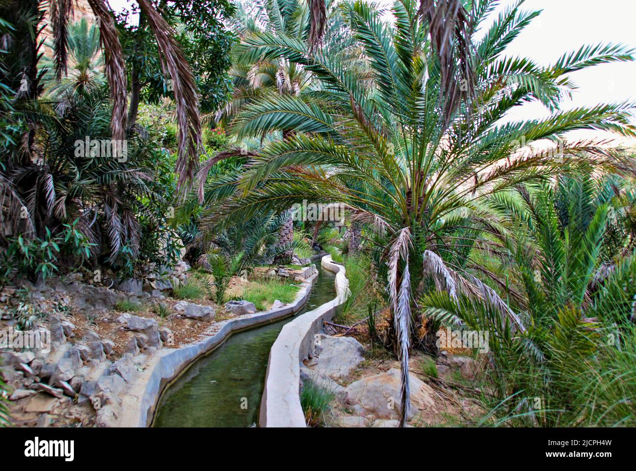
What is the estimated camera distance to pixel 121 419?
3.99 m

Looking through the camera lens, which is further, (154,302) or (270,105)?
(154,302)

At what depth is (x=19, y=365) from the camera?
4.22 metres

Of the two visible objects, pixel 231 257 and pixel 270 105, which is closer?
pixel 270 105

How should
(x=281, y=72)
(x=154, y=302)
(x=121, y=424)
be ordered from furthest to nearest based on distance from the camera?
(x=281, y=72), (x=154, y=302), (x=121, y=424)

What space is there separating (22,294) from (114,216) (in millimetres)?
1710

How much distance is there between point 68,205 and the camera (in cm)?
602

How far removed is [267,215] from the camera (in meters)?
12.8

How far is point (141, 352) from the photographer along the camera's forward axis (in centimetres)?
580

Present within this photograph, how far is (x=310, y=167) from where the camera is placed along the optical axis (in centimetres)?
588

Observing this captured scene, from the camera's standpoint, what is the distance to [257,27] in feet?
49.7

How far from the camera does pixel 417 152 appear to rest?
6062 millimetres

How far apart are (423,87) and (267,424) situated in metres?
4.14

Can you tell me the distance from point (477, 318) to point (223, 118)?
561 inches

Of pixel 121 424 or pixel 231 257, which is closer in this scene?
pixel 121 424

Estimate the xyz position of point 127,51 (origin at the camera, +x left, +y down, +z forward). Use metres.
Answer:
(3.00, -2.91, 6.43)

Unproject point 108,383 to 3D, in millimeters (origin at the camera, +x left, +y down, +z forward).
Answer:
(2246, 1588, 4371)

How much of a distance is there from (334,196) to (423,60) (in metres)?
2.12

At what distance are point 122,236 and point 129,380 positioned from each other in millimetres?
2840

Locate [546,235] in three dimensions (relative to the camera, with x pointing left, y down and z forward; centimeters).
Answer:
(-213, 0, 380)

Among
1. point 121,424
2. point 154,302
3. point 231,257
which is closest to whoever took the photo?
point 121,424

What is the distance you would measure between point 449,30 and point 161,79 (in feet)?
19.2

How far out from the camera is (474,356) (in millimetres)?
3941
